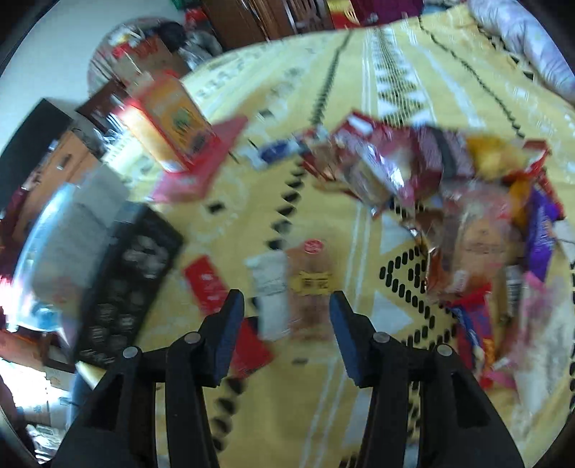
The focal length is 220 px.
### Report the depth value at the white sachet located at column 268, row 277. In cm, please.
Approx. 18.1 cm.

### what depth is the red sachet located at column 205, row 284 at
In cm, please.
Approx. 19.6 cm.

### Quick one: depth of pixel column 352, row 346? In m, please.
Approx. 0.075 m.

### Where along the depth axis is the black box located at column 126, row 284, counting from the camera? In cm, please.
Approx. 17.3 cm.

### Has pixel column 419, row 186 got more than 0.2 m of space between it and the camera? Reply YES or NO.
NO.

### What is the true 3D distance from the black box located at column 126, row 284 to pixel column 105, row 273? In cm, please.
Approx. 2.6 cm.

